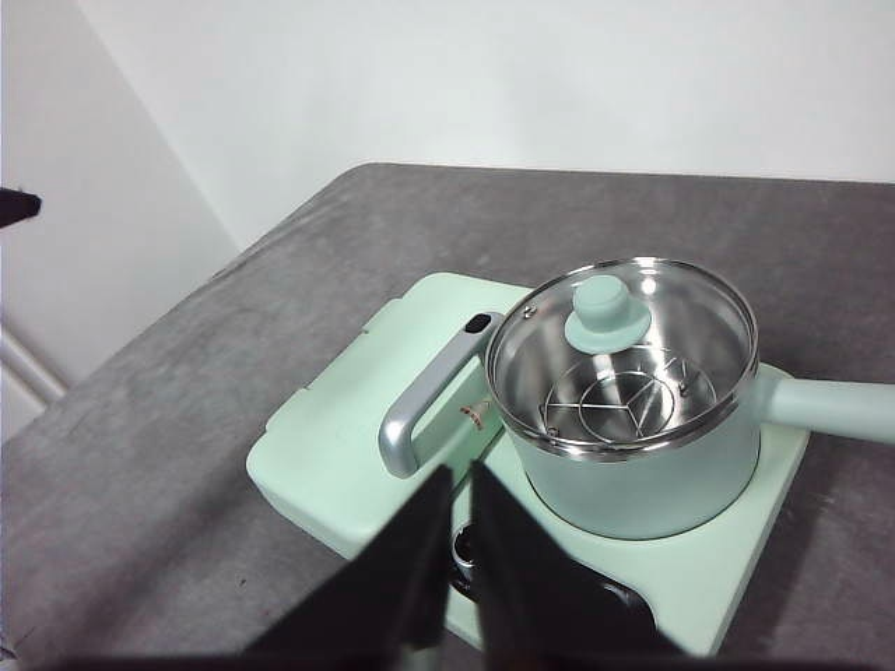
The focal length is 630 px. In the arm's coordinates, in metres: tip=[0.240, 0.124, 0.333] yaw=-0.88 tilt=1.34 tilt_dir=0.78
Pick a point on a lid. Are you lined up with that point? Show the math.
Lid: pixel (673, 355)
Going straight down, the gripper lands: below the picture
Gap right in the picture ~ 0.079 m
Gap up in the picture ~ 0.243 m
Picture right, in the arm's axes = (cos(yaw), sin(yaw)) = (cos(-0.88), sin(-0.88)) = (0.637, -0.771)
Picture up, in the arm's axes = (-sin(yaw), cos(yaw)) = (0.771, 0.637)
Move = gap right * picture right + gap up * picture up = 0.079 * (0.637, -0.771) + 0.243 * (0.771, 0.637) = (0.238, 0.094) m
Target = tip + move = (0.240, 0.124) + (0.238, 0.094) = (0.478, 0.218) m
Distance to move = sqrt(0.238**2 + 0.094**2) = 0.256 m
Lined up (within 0.02 m)? 0.256 >= 0.02, so no
